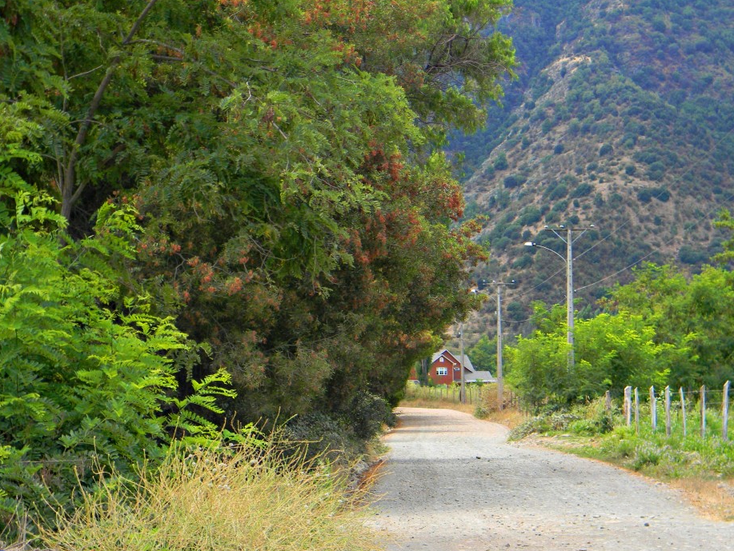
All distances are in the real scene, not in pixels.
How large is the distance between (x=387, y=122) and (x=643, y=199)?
66.0 meters

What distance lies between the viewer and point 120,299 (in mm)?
11452

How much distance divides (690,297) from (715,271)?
8.26 ft

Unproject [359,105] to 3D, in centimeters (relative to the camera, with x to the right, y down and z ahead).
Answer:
(-9, -221, 1186)

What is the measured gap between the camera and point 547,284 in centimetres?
7813

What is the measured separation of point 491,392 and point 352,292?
46312 millimetres

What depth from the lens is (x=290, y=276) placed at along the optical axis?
53.5 ft

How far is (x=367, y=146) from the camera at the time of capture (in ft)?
48.4

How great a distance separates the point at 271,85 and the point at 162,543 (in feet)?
18.4

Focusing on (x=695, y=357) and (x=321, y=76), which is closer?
(x=321, y=76)

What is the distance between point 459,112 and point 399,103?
483 inches

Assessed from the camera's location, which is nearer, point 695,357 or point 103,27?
point 103,27

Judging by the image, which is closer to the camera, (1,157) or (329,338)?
(1,157)

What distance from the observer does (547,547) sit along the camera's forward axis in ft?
34.4

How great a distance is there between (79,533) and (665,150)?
253 feet

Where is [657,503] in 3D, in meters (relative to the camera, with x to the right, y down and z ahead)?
(4.69, 3.68, 14.75)

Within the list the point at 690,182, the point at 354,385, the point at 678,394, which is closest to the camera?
the point at 354,385

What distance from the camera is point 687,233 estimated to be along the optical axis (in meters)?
72.2

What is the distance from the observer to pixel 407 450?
28.0 m

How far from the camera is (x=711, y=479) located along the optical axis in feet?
55.0

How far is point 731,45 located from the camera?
3121 inches

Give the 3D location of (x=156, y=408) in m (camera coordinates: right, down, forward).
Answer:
(-2.18, 1.38, 9.45)

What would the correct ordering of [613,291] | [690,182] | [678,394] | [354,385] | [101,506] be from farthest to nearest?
[690,182] > [613,291] > [678,394] > [354,385] > [101,506]
